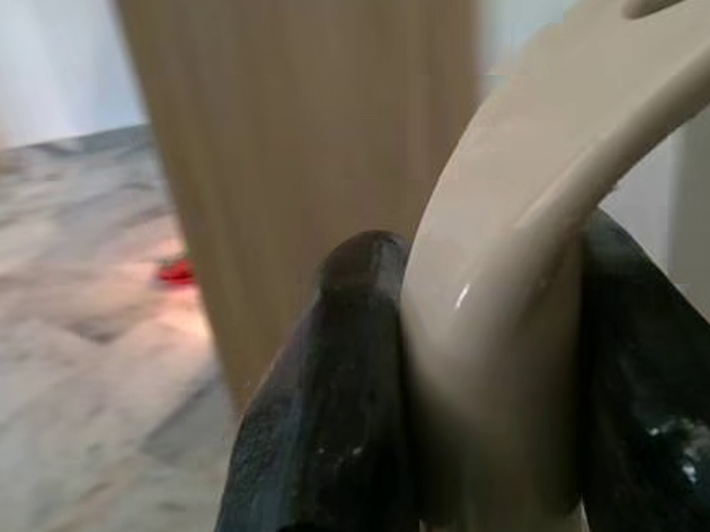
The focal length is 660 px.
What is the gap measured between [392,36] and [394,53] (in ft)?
0.069

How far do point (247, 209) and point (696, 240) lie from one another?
600 millimetres

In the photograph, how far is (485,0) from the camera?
0.827m

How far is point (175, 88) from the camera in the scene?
0.858 m

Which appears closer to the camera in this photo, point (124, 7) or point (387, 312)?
point (387, 312)

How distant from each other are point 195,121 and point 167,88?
0.170 feet

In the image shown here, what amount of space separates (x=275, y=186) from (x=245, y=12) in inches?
9.09

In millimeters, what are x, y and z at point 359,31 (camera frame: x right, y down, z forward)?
(7, -304, 852)

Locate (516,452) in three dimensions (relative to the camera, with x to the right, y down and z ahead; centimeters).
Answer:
(1.6, 1.9, 6.6)

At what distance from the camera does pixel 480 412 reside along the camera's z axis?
64 mm

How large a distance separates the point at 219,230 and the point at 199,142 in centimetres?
13.0

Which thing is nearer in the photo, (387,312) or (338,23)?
(387,312)

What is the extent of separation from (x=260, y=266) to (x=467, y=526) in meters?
0.929

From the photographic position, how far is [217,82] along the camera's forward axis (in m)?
0.859

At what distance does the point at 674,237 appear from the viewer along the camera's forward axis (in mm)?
529

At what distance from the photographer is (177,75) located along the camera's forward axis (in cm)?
85.2

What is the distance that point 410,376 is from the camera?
67 mm

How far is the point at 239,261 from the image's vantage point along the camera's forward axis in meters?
0.980

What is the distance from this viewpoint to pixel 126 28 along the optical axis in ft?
2.725

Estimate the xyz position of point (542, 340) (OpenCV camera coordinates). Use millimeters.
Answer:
(18, 7, 61)
